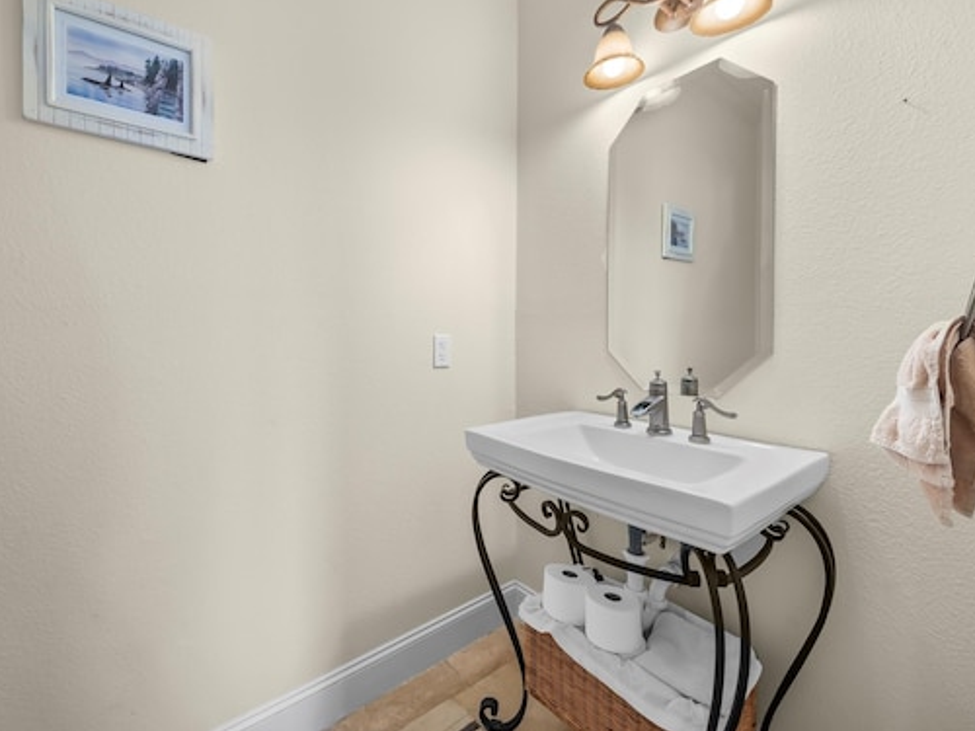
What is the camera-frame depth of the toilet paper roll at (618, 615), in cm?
106.6
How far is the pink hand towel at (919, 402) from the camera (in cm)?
59.2
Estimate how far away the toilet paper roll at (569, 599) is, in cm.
118.0
